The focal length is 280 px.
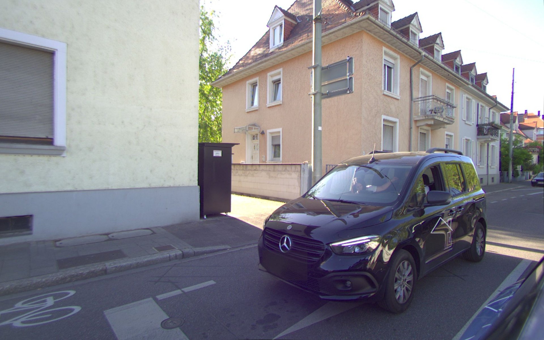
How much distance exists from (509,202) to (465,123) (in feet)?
32.9

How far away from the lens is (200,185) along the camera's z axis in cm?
742

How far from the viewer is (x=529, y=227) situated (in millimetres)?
7335

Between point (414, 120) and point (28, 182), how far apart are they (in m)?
16.3

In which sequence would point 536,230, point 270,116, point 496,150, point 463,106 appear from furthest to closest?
1. point 496,150
2. point 463,106
3. point 270,116
4. point 536,230

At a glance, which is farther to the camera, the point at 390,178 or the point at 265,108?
the point at 265,108

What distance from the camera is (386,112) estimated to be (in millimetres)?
13462

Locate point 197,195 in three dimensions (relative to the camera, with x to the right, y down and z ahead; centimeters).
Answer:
(-179, 69, 716)

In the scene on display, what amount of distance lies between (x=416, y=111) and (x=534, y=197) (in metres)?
7.85

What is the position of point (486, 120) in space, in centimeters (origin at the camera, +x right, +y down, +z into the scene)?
(1929, -396, 2493)

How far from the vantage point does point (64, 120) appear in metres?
5.41

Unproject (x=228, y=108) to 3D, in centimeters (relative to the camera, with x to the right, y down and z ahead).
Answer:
(-287, -408, 2032)

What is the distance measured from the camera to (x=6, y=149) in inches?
190

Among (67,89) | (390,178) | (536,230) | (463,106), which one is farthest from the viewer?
(463,106)

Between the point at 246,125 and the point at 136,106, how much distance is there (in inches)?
433

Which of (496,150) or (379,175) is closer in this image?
(379,175)

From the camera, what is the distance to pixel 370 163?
13.7 feet

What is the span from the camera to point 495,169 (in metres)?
27.0

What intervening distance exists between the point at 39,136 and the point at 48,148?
1.31 ft

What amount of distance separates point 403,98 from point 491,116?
56.3 ft

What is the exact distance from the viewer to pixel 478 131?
23269mm

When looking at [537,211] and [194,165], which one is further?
[537,211]

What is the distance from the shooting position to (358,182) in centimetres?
487
